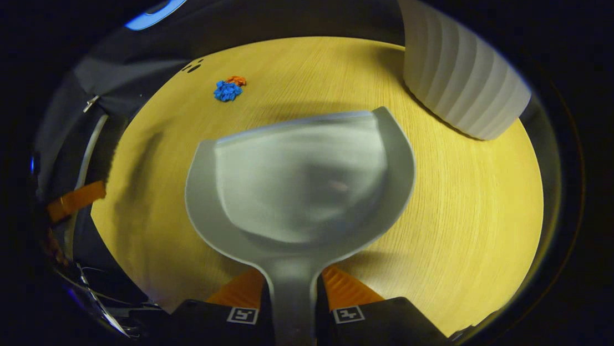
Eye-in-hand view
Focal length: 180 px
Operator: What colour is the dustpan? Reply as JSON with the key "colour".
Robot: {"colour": "grey"}
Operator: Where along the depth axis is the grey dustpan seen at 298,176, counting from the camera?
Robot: Relative to the camera, the grey dustpan seen at 298,176 sits at a depth of 6.6 inches.
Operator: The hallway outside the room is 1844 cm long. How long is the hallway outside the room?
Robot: 1844 cm
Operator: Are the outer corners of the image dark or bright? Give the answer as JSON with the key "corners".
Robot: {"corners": "dark"}
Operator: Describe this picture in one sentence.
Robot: A gripper holds a dustpan over a round wooden table, with a small blue and orange clump and a ridged white object near the far edge.
